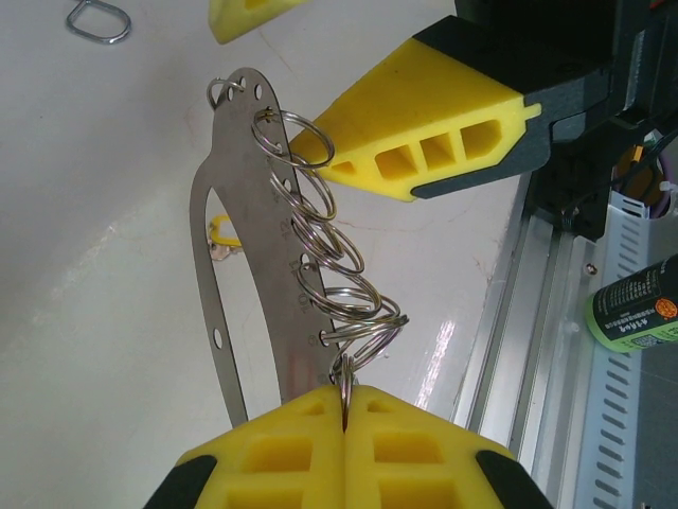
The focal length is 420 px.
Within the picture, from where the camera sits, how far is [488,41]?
12.1cm

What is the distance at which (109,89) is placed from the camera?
31.1cm

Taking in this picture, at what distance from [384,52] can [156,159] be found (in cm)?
23.7

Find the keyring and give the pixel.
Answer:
(271, 115)

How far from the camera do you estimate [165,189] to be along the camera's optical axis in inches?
11.28

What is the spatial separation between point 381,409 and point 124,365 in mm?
205

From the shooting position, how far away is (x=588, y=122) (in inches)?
4.30

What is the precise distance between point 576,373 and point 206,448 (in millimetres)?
304

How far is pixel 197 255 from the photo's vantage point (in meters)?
0.267

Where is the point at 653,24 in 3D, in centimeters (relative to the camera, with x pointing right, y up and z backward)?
(7.5, 5.5, -9.9)

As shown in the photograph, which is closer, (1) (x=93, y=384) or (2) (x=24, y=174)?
(1) (x=93, y=384)

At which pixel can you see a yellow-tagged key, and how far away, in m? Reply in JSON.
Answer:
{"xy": [224, 237], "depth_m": 0.277}

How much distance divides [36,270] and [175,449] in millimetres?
134

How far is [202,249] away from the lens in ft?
0.893

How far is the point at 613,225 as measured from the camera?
36.7 cm

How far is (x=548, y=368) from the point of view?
29.4 centimetres

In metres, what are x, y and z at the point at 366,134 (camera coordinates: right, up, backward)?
(0.007, 0.032, -0.113)

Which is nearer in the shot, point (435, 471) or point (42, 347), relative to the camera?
point (435, 471)

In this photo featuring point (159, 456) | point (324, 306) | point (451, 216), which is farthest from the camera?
point (451, 216)
